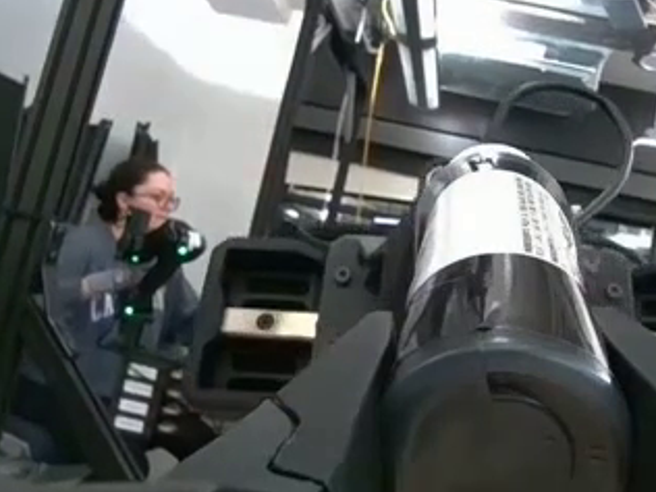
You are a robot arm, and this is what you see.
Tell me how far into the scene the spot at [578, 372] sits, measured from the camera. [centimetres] 7.6 cm.
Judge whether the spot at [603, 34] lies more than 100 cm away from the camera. Yes.
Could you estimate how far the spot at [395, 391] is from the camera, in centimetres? 8.3 cm.
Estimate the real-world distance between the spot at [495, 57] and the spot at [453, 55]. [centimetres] 23.4 cm.
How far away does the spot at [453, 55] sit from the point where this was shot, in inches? 141.4 in.
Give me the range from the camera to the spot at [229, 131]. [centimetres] 352.0 cm.
